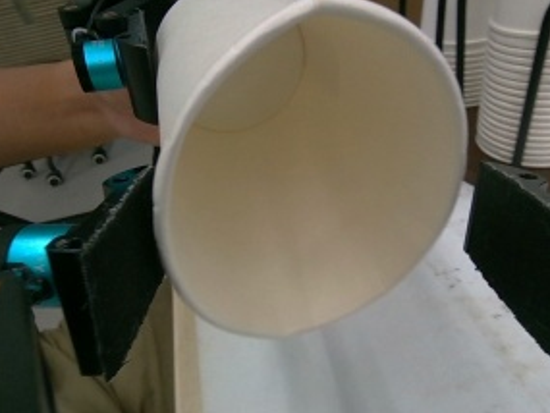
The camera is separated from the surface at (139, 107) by 0.124 meters.
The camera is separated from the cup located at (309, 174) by 0.153 meters.
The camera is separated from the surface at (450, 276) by 0.234 meters.
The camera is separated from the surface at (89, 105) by 0.278 meters.
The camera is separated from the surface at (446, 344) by 0.201 meters.
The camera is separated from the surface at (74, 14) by 0.152 meters.
